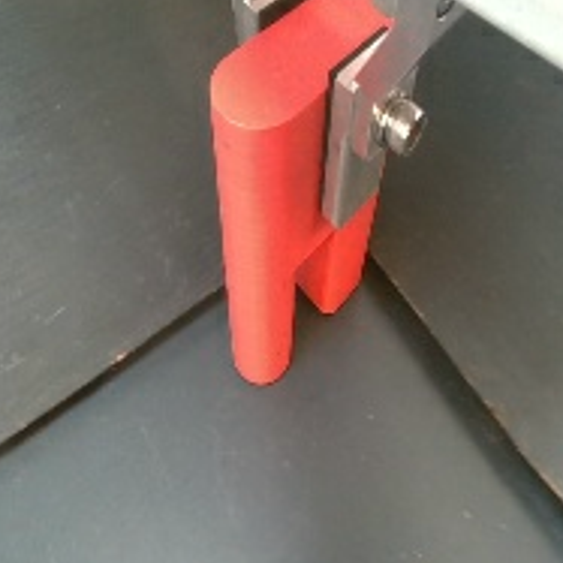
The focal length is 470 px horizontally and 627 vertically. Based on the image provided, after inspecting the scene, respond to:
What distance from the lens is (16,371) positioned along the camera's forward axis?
17.1 centimetres

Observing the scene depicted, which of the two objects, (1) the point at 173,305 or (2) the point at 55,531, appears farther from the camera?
(1) the point at 173,305

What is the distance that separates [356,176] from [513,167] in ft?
0.237

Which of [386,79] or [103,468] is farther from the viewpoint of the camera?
[103,468]

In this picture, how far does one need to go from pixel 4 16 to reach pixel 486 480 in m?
0.211

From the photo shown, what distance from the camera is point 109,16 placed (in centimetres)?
17.3

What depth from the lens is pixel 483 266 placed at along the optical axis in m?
0.178

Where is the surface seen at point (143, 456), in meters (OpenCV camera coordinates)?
(-0.052, 0.049, 0.178)

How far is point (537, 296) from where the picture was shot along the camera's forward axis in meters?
0.167

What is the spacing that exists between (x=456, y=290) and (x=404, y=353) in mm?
29

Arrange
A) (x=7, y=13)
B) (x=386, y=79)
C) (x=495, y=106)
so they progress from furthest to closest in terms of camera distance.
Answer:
(x=495, y=106) → (x=7, y=13) → (x=386, y=79)

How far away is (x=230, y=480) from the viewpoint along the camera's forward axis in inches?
6.84

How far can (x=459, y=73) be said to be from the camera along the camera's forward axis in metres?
0.189

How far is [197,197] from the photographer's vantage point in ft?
0.635

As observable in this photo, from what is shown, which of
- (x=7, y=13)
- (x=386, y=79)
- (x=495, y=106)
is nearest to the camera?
(x=386, y=79)

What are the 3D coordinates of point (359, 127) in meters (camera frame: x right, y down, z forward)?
(0.020, -0.030, 0.120)

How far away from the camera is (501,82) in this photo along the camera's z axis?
0.179 metres

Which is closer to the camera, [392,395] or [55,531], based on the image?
[55,531]

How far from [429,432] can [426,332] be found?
3.2cm

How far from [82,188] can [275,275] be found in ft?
0.262

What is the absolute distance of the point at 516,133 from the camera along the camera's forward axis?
17.5 cm

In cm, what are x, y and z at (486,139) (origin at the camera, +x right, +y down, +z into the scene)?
(7.9, -4.1, 18.1)

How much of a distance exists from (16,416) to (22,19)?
0.352 feet
